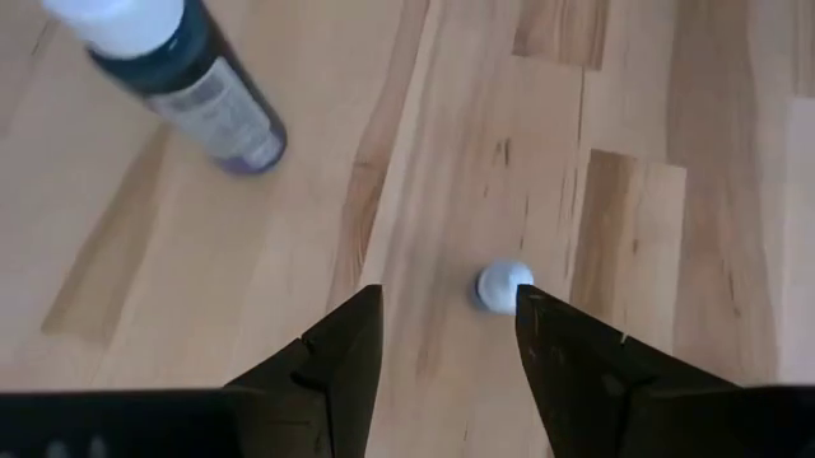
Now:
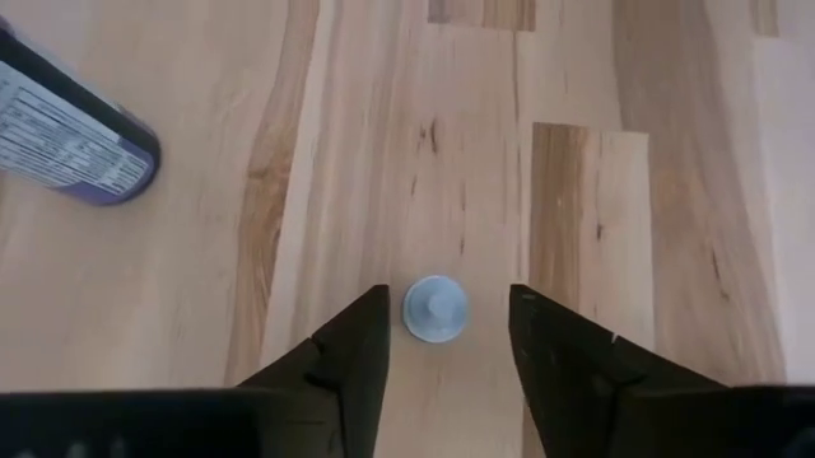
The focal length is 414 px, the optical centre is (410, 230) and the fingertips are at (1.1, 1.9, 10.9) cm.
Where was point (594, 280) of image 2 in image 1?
[626, 286]
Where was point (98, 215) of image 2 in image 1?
[235, 183]
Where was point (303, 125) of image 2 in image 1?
[402, 129]
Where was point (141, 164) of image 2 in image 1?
[275, 146]
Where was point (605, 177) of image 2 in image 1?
[646, 201]
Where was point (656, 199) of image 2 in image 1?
[688, 226]
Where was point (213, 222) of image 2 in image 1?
[323, 198]
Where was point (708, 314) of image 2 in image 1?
[719, 324]
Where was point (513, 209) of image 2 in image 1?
[566, 219]
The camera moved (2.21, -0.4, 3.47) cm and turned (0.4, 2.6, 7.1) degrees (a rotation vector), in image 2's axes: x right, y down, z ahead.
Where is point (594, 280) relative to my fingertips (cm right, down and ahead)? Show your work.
In image 1: (626, 286)
Lens distortion: small
Corrected for the turn = (626, 286) rotated by (-0.4, -2.6, -7.1) degrees = (608, 262)
Shift in y = 262 − 280 = -18 px
Pixels from centre = 262 − 230 = 32 px
Depth = (focal length × move down − pixels from centre × move ahead) ÷ shift = (414 × (-0.4) − 32 × 3.47) ÷ (-18) = (-165.6 − 111.04) ÷ (-18) = -276.64 ÷ (-18) = 15.4 cm
Right of the camera = (x − centre x) × depth ÷ focal length = (594 − 410) × 15.4 ÷ 414 = 6.8 cm
Down from the camera = (y − centre y) × depth ÷ focal length = (280 − 230) × 15.4 ÷ 414 = 1.9 cm
Offset = (right, down, depth) − fingertips = (6.8, 1.9, 15.4) − (1.1, 1.9, 10.9) = (5.7, 0.0, 4.5) cm
Would closing now pinch that exact spot? no
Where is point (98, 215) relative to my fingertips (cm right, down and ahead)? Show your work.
In image 1: (235, 183)
Lens distortion: small
Corrected for the turn = (235, 183) rotated by (-0.4, -2.6, -7.1) degrees = (208, 209)
Shift in x = 208 − 98 = 110 px
Pixels from centre = 208 − 410 = -202 px
Depth = (focal length × move right − pixels from centre × move ahead) ÷ shift = (414 × 2.21 − (-202) × 3.47) ÷ 110 = (914.94 − (-700.94)) ÷ 110 = 1615.88 ÷ 110 = 14.7 cm
Right of the camera = (x − centre x) × depth ÷ focal length = (98 − 410) × 14.7 ÷ 414 = -11.1 cm
Down from the camera = (y − centre y) × depth ÷ focal length = (215 − 230) × 14.7 ÷ 414 = -0.5 cm
Offset = (right, down, depth) − fingertips = (-11.1, -0.5, 14.7) − (1.1, 1.9, 10.9) = (-12.2, -2.4, 3.8) cm
Would closing now pinch that exact spot? no
